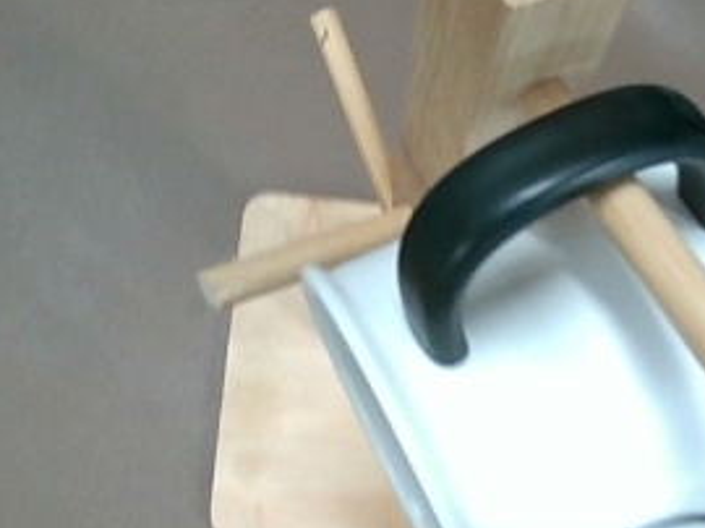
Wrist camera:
Prompt: What's the length of the vector from the spot at pixel [157, 429] to the spot at pixel [53, 197]? Answer in millimetres. Format: JSON
Response: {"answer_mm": 119}

Prompt: Tell me the distance from the viewpoint to the spot at pixel [643, 299]. Answer in millimetres. Format: JSON
Response: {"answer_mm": 181}

Prompt: Nearer to camera: the spot at pixel [157, 429], or the spot at pixel [609, 288]? Format: JSON
Response: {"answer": "spot at pixel [609, 288]"}

Prompt: Is the spot at pixel [580, 307] farther from the camera than the spot at pixel [184, 424]? Format: JSON
Response: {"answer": false}

Prompt: I'd like the distance from the camera to the spot at pixel [16, 142]. Answer in millimetres. Format: JSON
Response: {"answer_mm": 511}

Prompt: Let me know the depth of the spot at pixel [53, 197]. Answer in millimetres. Format: JSON
Response: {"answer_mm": 503}

